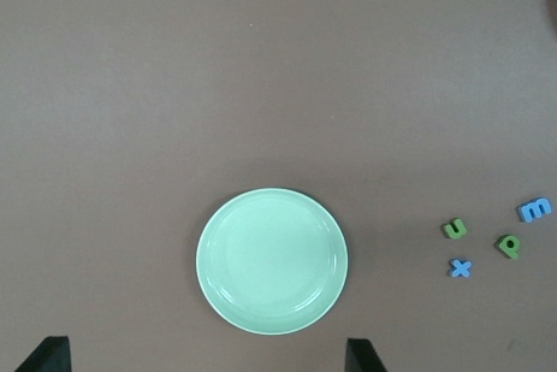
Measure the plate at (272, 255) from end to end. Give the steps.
Real size ≈ 19.9 cm
Edge pixels: (196, 261), (347, 261)
Apparent size = 347 − 196 = 151 px
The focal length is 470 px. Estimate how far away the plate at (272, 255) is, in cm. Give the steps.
Depth = focal length × real size ÷ apparent size = 470 × 19.9 ÷ 151 = 61.9 cm
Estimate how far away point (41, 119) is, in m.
0.62
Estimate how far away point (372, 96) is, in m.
0.61
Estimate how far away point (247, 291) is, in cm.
64.5
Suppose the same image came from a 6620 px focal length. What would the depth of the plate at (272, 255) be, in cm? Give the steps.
Depth = focal length × real size ÷ apparent size = 6620 × 19.9 ÷ 151 = 872.4 cm
